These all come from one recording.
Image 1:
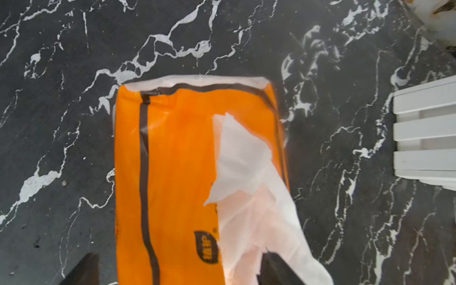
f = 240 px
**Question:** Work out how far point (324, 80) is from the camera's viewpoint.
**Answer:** 26.7 cm.

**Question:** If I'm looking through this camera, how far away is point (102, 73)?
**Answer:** 16.9 cm.

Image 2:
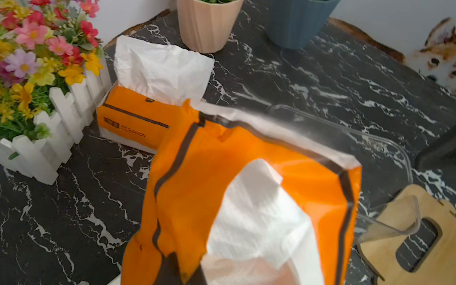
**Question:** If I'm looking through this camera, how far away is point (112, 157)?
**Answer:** 37.5 cm.

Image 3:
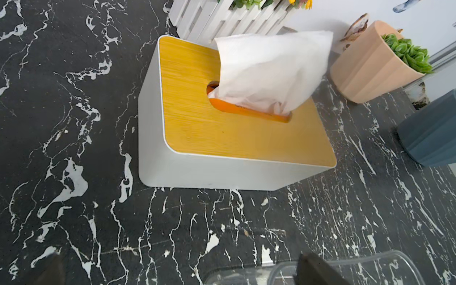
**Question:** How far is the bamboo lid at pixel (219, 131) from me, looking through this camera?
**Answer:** 22.4 cm.

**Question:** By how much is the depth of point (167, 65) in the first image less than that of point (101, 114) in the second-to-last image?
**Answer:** 14.4 cm.

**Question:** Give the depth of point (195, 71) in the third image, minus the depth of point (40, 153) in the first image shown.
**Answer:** 9.6 cm.

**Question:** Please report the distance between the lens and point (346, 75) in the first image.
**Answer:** 28.1 cm.

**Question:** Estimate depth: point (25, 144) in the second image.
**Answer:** 25.0 cm.

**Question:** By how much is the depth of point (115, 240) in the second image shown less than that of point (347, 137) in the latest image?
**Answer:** 21.4 cm.

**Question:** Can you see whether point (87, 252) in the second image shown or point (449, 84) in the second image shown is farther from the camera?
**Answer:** Point (449, 84) in the second image shown.

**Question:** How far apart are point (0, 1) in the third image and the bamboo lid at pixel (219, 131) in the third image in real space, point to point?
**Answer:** 31.4 cm.

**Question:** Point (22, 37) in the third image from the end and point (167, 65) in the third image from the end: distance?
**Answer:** 10.6 cm.

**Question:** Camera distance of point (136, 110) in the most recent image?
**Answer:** 29.3 cm.

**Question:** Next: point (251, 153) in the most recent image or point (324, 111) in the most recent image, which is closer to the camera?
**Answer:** Point (251, 153) in the most recent image.

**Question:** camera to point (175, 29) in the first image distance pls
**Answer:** 19.9 cm.

